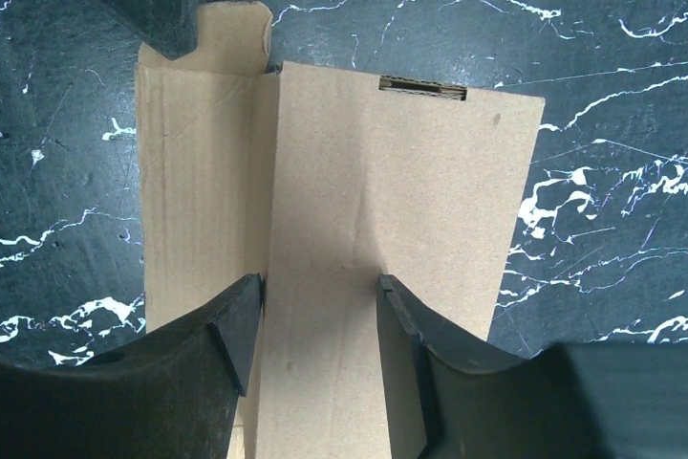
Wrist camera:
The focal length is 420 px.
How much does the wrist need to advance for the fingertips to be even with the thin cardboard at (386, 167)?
About 2.2 centimeters along the axis.
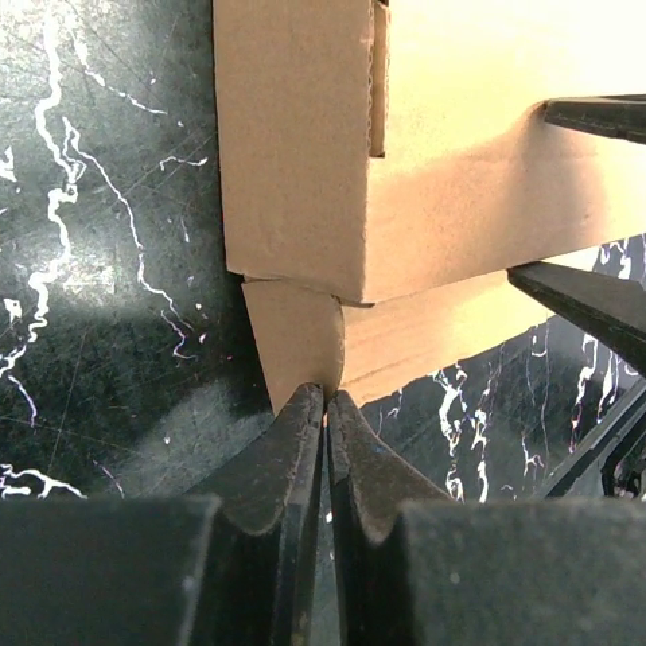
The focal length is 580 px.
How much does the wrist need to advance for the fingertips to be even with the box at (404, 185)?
About 2.2 centimeters along the axis.
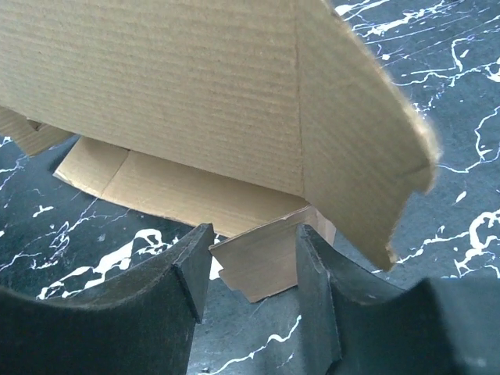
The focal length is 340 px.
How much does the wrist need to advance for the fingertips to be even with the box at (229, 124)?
About 1.2 centimeters along the axis.
